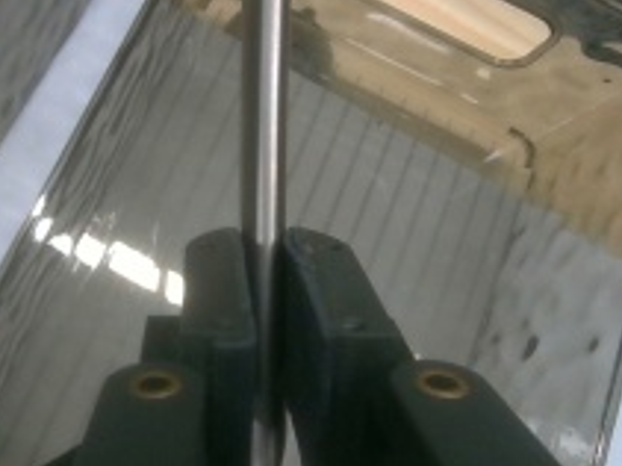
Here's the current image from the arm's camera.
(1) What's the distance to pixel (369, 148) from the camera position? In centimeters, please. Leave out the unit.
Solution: 25.6
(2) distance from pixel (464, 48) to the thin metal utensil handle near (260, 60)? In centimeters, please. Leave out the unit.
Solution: 16.8
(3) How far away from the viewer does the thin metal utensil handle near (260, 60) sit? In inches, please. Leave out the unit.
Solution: 3.6
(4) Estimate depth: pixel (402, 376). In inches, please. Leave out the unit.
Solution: 2.8
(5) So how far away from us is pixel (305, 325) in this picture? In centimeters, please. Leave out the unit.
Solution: 8.4
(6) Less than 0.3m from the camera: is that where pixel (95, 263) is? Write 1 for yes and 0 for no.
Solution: 1
